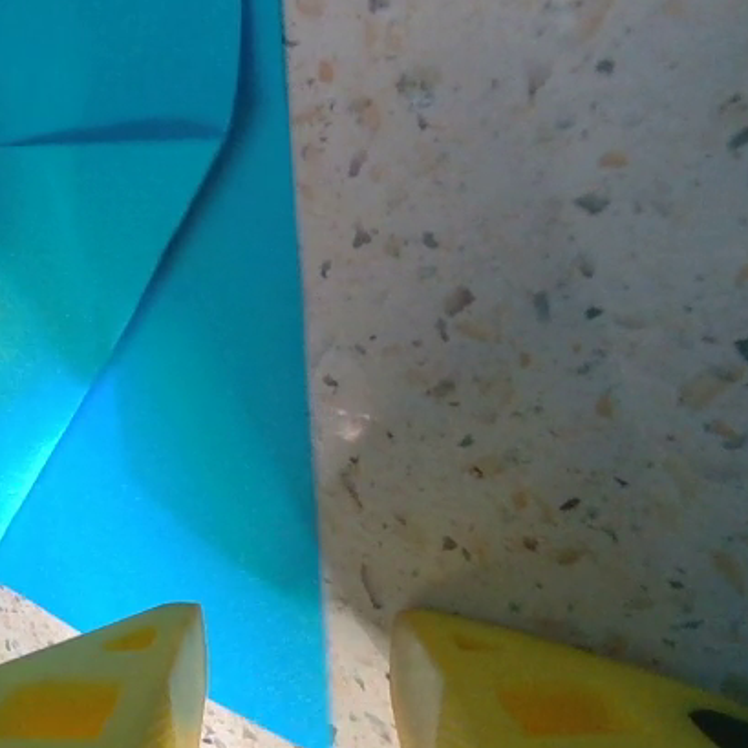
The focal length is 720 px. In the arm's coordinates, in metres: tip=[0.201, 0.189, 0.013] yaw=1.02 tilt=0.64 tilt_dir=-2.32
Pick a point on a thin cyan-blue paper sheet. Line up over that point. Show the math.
Thin cyan-blue paper sheet: at (79, 74)
Where the gripper would land: (329, 613)
Error right in the picture: about -0.039 m
Error up in the picture: about 0.070 m
Picture right, in the arm's axes = (cos(yaw), sin(yaw)) = (cos(1.02), sin(1.02)) = (0.523, 0.852)
Picture up, in the arm's axes = (-sin(yaw), cos(yaw)) = (-0.852, 0.523)
Move = error right * picture right + error up * picture up = -0.039 * (0.523, 0.852) + 0.070 * (-0.852, 0.523) = (-0.080, 0.003) m
Target = tip + move = (0.201, 0.189) + (-0.080, 0.003) = (0.121, 0.192) m
Distance to move = sqrt((-0.080)^2 + 0.003^2) = 0.080 m
Lined up already (within 0.02 m)? 0.080 >= 0.02, so no
